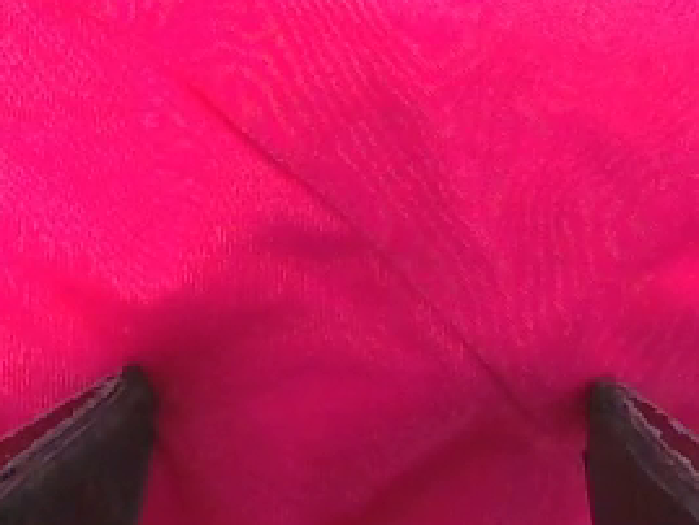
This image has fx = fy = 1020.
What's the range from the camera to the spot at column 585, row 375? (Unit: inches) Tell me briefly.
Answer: In camera coordinates, the spot at column 585, row 375 has a depth of 6.1 inches.
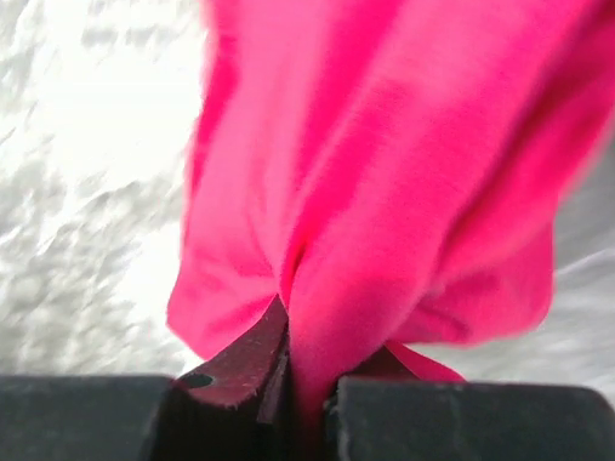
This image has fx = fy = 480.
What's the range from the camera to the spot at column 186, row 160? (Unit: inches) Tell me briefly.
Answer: In camera coordinates, the spot at column 186, row 160 has a depth of 10.4 inches.
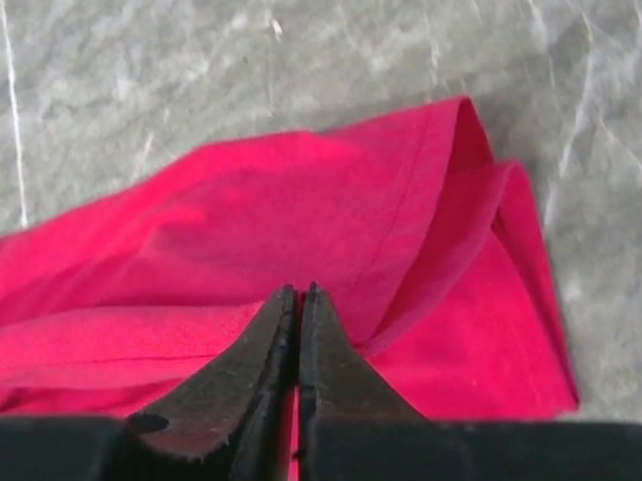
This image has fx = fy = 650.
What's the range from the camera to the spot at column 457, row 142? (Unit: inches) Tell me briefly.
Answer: In camera coordinates, the spot at column 457, row 142 has a depth of 10.9 inches.
